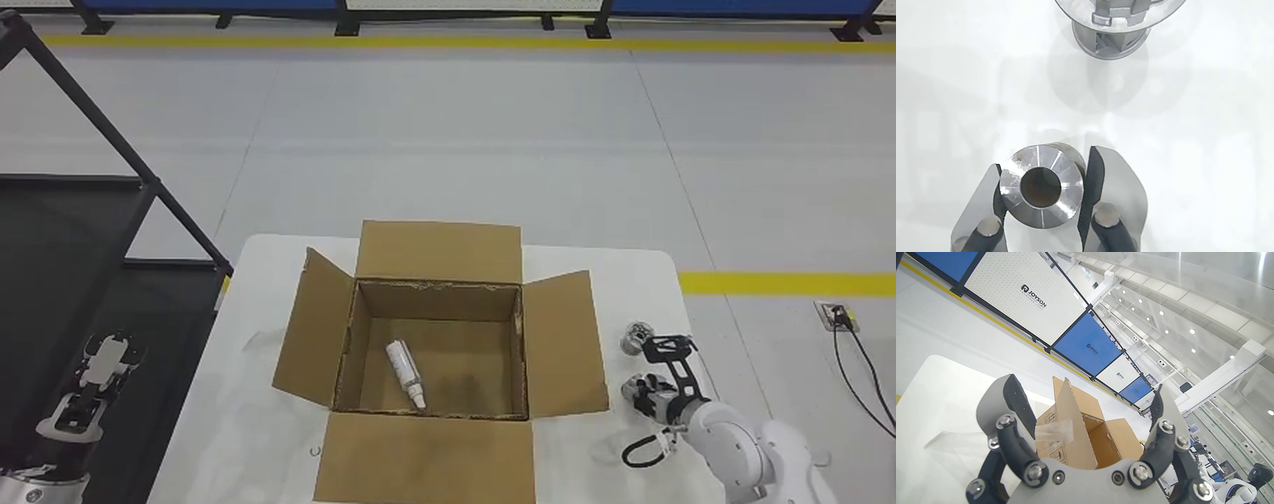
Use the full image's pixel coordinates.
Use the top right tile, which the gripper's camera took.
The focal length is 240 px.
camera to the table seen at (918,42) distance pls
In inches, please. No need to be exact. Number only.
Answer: 6
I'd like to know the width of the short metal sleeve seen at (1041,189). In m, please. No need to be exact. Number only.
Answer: 0.04
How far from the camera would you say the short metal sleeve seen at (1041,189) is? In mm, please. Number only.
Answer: 111
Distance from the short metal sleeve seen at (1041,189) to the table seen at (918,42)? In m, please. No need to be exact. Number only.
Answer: 0.14
